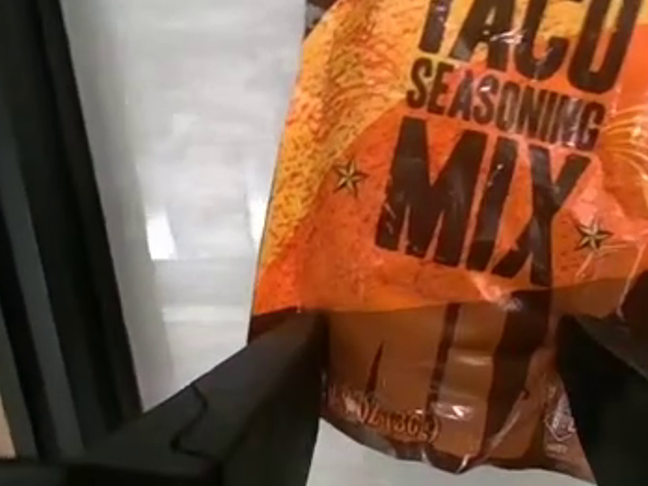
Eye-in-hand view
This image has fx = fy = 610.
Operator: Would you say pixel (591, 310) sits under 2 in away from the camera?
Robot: no
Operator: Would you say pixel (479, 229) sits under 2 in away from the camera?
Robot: no
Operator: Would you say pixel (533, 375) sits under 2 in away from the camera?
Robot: no
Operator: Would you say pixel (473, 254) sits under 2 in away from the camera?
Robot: no
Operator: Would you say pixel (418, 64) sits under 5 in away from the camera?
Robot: yes
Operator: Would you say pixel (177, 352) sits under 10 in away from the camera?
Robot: yes
